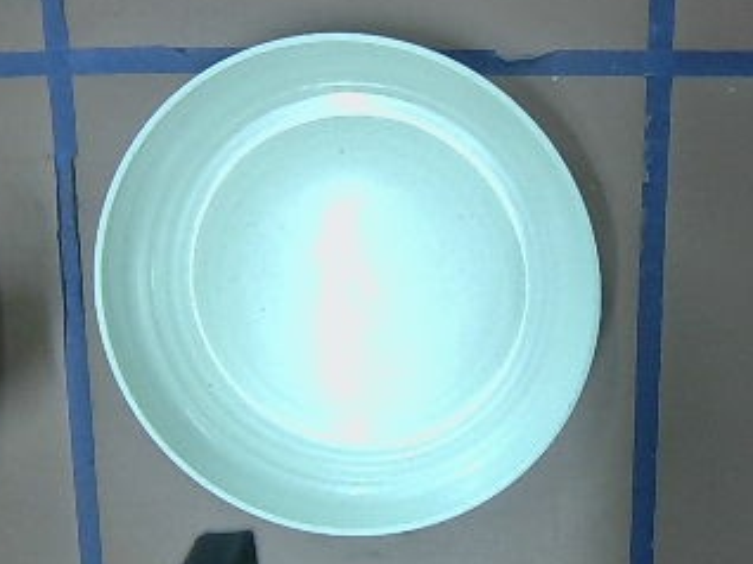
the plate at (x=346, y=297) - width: 0.194 metres
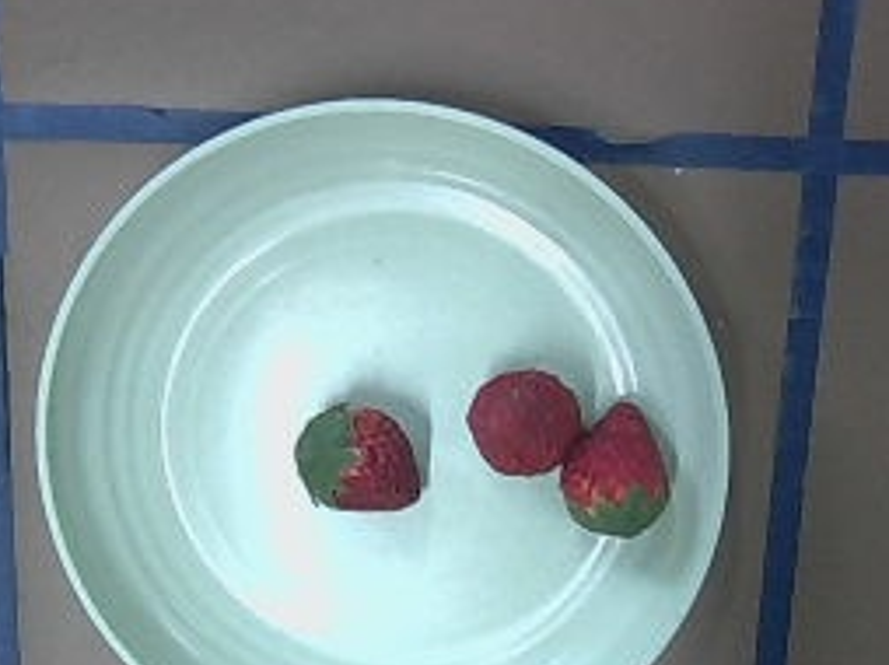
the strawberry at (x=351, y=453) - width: 0.033 metres
